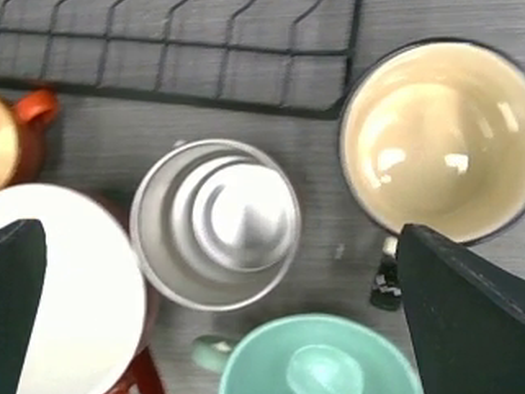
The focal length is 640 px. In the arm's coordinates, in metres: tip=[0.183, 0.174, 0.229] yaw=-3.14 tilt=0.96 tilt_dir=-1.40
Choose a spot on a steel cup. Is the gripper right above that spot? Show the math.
Steel cup: pixel (215, 210)
Going straight down, the gripper lands at: (297, 225)
Error right in the image: about -0.051 m
Error up in the image: about 0.006 m
Image right, in the arm's axes = (cos(yaw), sin(yaw)) = (cos(-3.14), sin(-3.14)) = (-1.000, -0.002)
Image up, in the arm's axes = (-sin(yaw), cos(yaw)) = (0.002, -1.000)
Move = error right * image right + error up * image up = -0.051 * (-1.000, -0.002) + 0.006 * (0.002, -1.000) = (0.051, -0.006) m
Target = tip + move = (0.183, 0.174) + (0.051, -0.006) = (0.234, 0.168) m
Length of the move = sqrt(0.051^2 + (-0.006)^2) = 0.051 m
Lined up (within 0.02 m)? 0.051 >= 0.02, so no
